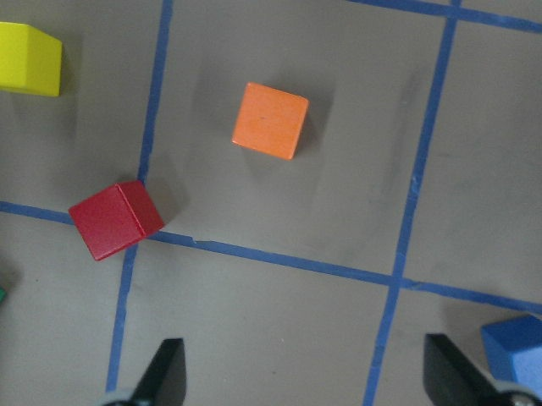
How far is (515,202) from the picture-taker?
34.6 cm

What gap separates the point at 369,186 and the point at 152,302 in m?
0.23

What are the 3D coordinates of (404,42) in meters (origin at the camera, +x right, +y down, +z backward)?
(0.112, -0.137, -0.336)

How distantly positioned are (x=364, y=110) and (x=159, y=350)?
0.27 meters

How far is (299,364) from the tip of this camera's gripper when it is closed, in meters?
0.23

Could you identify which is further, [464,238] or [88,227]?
[464,238]

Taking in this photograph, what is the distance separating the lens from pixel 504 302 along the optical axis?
356mm

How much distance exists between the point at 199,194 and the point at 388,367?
239 millimetres

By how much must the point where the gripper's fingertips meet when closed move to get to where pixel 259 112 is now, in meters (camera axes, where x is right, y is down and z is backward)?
(-0.022, -0.127, -0.140)

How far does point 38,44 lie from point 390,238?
0.34m

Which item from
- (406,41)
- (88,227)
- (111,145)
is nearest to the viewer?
(88,227)

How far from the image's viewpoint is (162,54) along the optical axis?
0.35 meters

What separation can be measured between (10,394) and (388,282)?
0.39 metres

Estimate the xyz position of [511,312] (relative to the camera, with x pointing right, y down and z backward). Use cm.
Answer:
(21.7, 10.0, -35.6)

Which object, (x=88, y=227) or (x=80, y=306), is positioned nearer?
(x=88, y=227)

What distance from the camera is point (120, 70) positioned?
1.146 feet

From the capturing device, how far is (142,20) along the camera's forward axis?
344 mm

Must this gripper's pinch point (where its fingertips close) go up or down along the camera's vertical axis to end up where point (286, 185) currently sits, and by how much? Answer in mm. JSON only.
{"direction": "up", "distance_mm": 73}

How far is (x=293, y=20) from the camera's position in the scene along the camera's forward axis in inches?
13.32

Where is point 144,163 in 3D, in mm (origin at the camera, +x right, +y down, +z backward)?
(-117, -36, -359)

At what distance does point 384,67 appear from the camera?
339 mm

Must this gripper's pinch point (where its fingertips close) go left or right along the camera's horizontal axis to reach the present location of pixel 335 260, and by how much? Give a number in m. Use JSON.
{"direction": "right", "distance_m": 0.046}

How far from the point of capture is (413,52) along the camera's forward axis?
13.24 inches

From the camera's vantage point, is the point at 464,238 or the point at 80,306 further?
the point at 80,306

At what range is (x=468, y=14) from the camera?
0.33m

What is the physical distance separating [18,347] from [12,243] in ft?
0.34

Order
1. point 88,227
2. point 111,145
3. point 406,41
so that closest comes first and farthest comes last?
point 88,227
point 406,41
point 111,145
